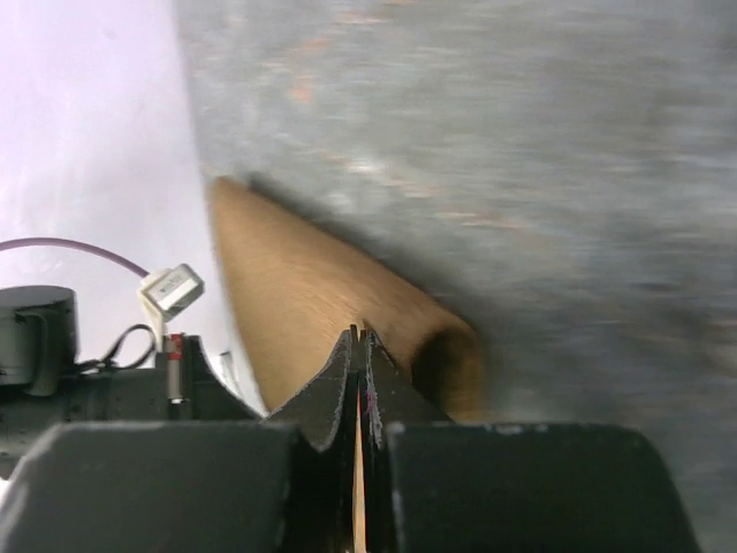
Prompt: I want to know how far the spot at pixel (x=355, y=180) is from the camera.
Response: Looks like 17 cm.

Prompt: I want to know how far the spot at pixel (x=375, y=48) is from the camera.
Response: Looks like 13 cm.

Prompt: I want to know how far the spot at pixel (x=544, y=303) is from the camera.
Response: Looks like 10 cm.

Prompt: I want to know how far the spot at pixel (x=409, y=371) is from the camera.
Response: Looks like 13 cm.

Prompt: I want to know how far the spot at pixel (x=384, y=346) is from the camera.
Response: Looks like 13 cm.

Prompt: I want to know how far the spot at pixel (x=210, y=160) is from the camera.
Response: Looks like 38 cm.

